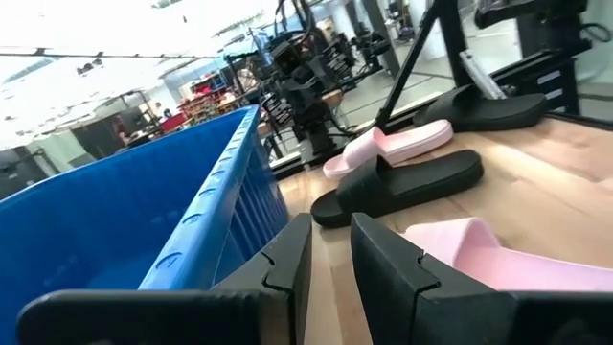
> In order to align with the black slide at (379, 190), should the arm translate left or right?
right
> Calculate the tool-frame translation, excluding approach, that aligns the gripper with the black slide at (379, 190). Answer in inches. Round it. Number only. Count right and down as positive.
[3, 4]
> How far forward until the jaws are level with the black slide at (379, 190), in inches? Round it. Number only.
12
